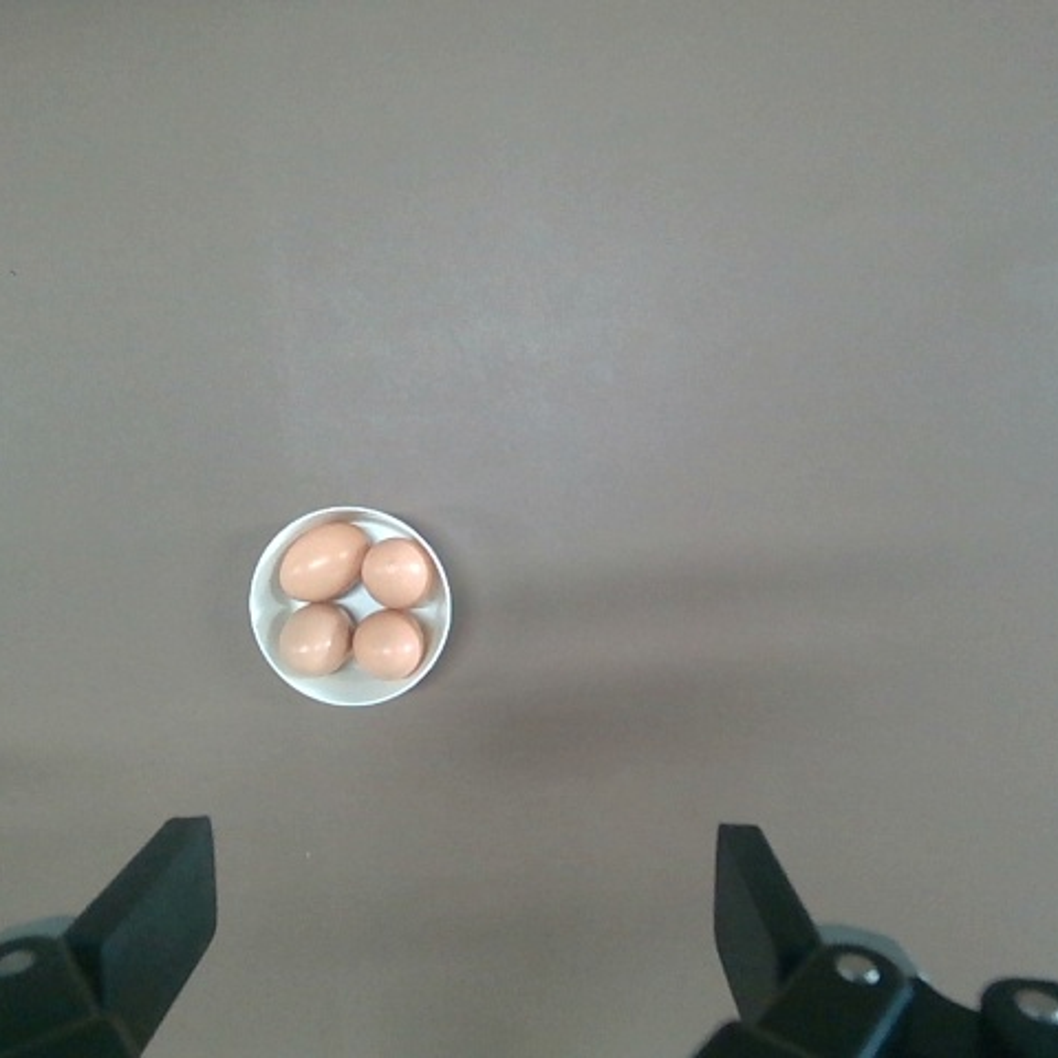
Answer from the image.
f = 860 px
If you kept only the pixel columns with index below width / 2, would the white bowl @ (x=351, y=684) still be visible?
Answer: yes
The left gripper takes the white bowl @ (x=351, y=684) and the right gripper takes the egg @ (x=320, y=563), both held across their width. Which gripper is closed further, left arm or right arm?
Answer: right arm
